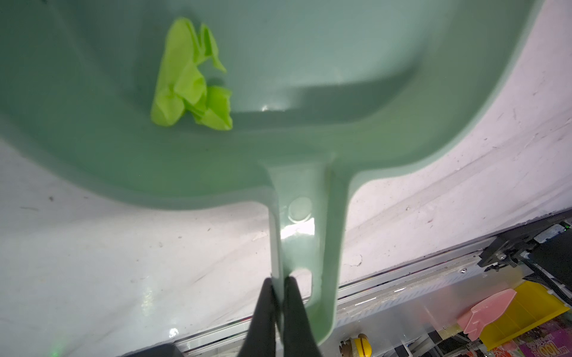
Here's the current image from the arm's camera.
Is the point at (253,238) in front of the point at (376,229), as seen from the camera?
Yes.

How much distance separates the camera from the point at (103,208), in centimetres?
About 8.4 centimeters.

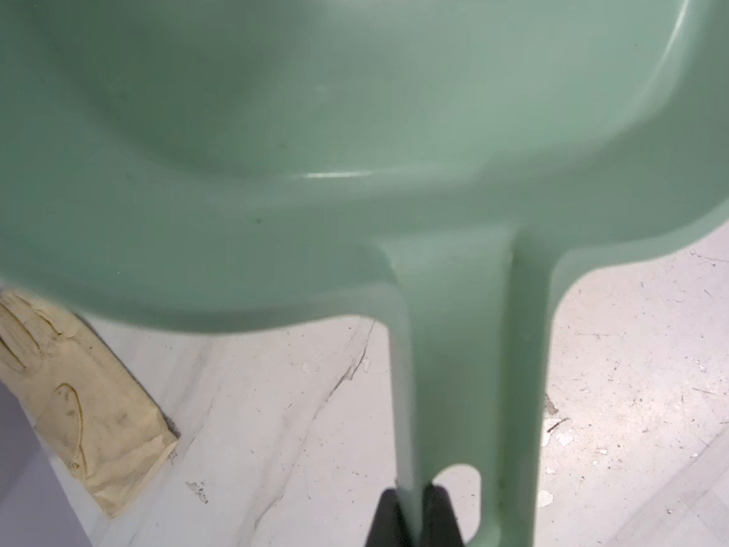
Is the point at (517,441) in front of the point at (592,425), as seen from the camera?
Yes.

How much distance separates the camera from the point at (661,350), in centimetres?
About 25.8 centimeters.

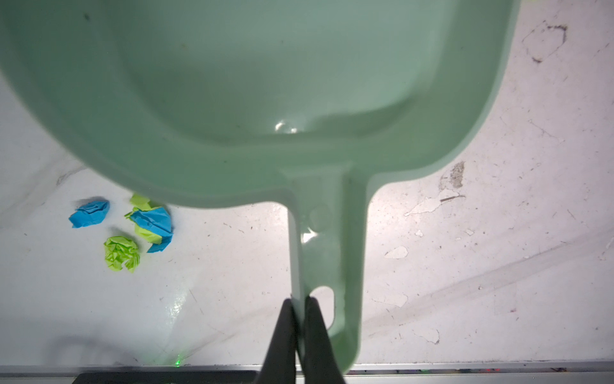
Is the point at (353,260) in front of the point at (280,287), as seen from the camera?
Yes.

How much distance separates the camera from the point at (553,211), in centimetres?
About 16.5 centimeters.

